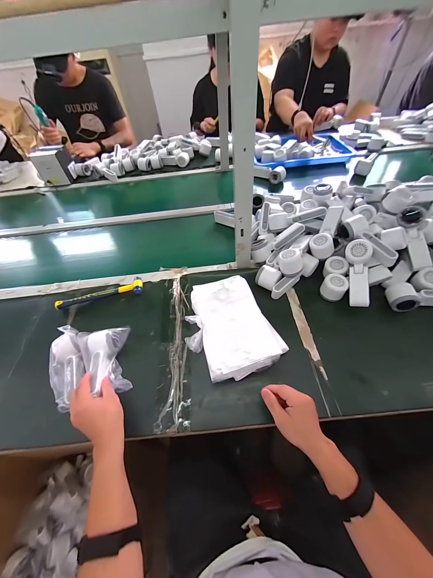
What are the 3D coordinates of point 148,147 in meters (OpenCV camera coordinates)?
(-0.383, -0.793, 1.274)

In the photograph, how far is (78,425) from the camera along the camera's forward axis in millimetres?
393

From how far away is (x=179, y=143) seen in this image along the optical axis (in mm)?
1214

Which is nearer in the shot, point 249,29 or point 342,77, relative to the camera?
point 249,29

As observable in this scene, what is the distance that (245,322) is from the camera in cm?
53.9

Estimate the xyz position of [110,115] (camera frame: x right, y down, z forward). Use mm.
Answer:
(-634, -1034, 1357)

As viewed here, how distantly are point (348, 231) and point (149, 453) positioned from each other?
3.275 ft

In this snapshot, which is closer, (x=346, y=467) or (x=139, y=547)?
(x=139, y=547)

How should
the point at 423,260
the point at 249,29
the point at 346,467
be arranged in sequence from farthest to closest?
the point at 423,260, the point at 346,467, the point at 249,29

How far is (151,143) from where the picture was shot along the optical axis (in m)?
1.288

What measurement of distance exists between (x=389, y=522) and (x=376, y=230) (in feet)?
2.065

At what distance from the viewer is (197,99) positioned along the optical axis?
4.552ft

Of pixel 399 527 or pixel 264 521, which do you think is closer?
pixel 399 527

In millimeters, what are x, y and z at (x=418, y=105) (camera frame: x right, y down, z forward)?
(1225, -1110, 1383)

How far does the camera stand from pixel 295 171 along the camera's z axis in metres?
1.112

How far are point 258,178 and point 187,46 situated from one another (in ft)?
5.409

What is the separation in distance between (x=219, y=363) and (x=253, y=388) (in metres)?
0.091

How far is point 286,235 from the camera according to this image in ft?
2.164

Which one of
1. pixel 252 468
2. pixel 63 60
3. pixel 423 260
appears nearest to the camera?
pixel 423 260

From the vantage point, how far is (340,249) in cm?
64.0

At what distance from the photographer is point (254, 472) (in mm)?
930

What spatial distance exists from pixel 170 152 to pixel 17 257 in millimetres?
1576

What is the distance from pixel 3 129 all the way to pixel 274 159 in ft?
5.650
